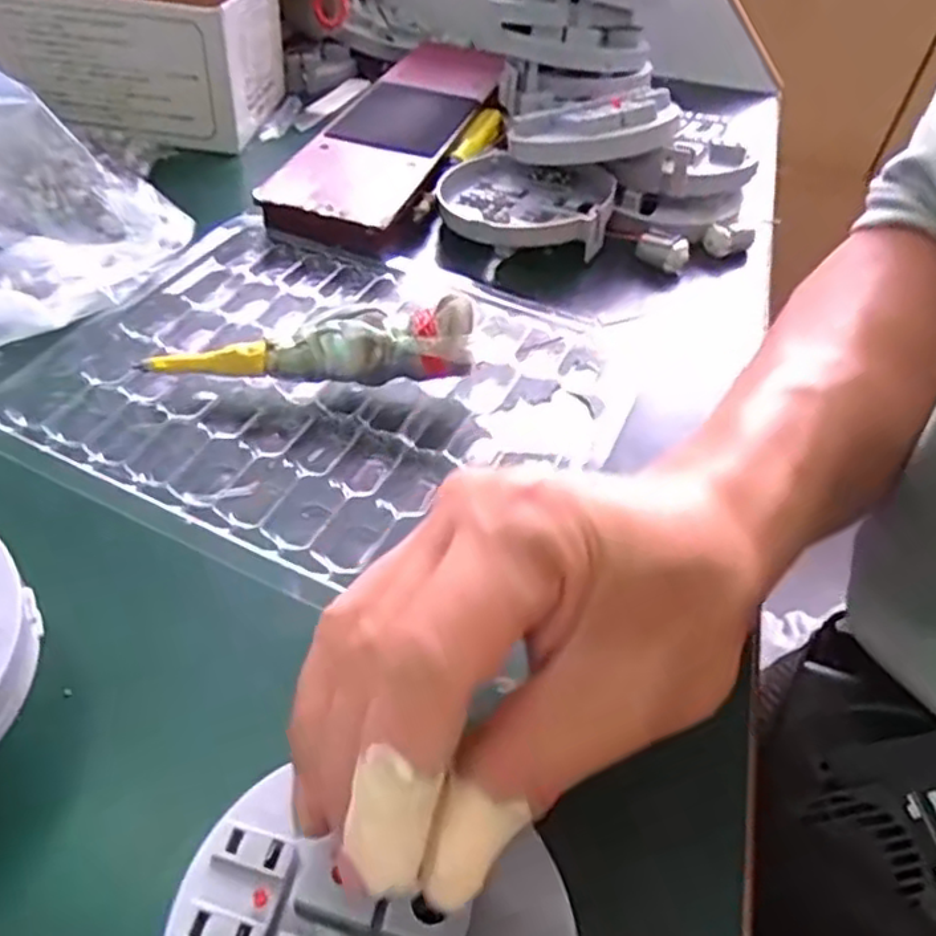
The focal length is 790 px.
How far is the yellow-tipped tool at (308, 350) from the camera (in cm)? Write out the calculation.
Edges: (136, 367), (474, 326)
True span across the view ≈ 15.3 cm
Span in pixels = sqrt((474 - 136)^2 + (367 - 326)^2) = 340 px
Depth = focal length * true span / span in pixels = 790 * 15.3 / 340 = 35.5 cm
